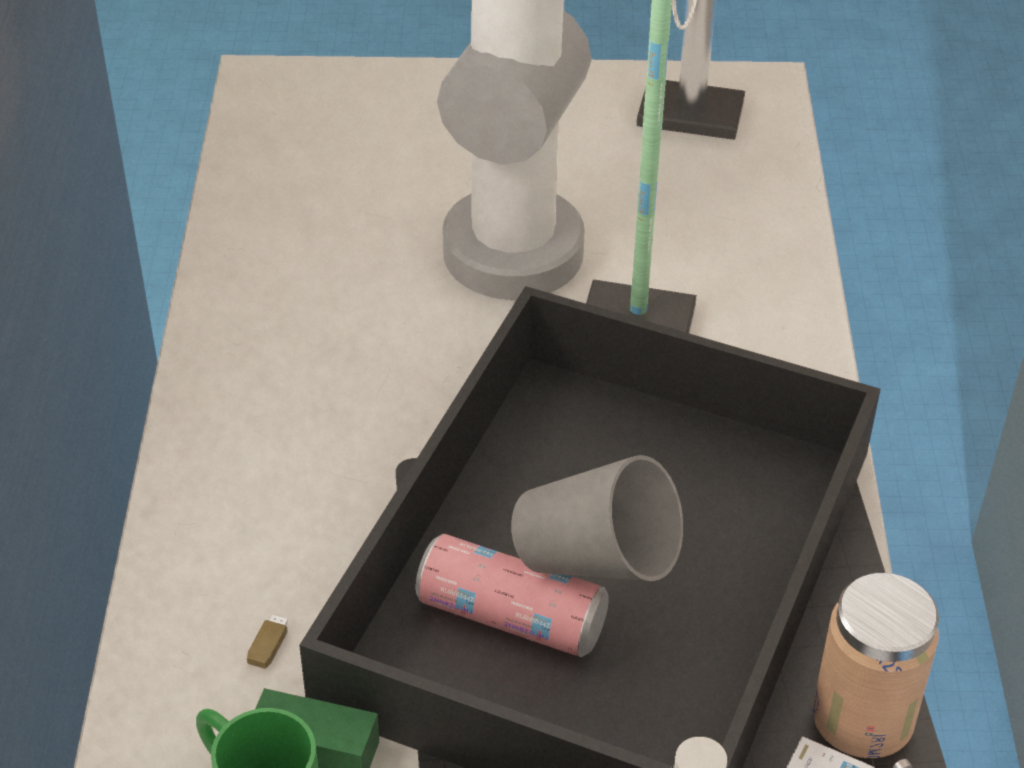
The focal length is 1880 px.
(1) Say whether the mug at pixel [257, 739] is located less than 2 metres from the camera that shot this.
Solution: Yes
(2) How far is it from the surface at [832, 582] over to the jar at pixel [876, 665], in meters? Reply in plain English.
Solution: The actual distance between the surface at [832, 582] and the jar at pixel [876, 665] is close to 0.19 metres.
(3) What distance is the cup at pixel [583, 523] from the camera at, in meters? Reply in plain English.
Solution: The range from the camera to the cup at pixel [583, 523] is 1.28 metres.
(4) Tell me the distance from the camera to the can at pixel [511, 595]. In meters, please. Reply in plain English.
Solution: The can at pixel [511, 595] is at a depth of 1.34 metres.
(5) Estimate the real-world distance between the cup at pixel [583, 523] and the can at pixel [511, 595]. In meters, please. Reply in plain English.
Solution: As the crow flies, the cup at pixel [583, 523] to the can at pixel [511, 595] is 0.10 metres.
(6) How far into the scene is the jar at pixel [876, 665], counting from the camera, in meters? Reply in plain English.
Solution: The depth at the jar at pixel [876, 665] is 1.23 metres.
(7) Where along the depth axis is the surface at [365, 696], counting from the camera, in meters? Reply in plain English.
Solution: Looking through the camera, the surface at [365, 696] is about 1.29 metres away.
(8) distance the surface at [0, 358] and the surface at [365, 696]
In meters, please. Reply in plain English.
Solution: Going straight from the surface at [0, 358] to the surface at [365, 696] covers 0.47 metres.
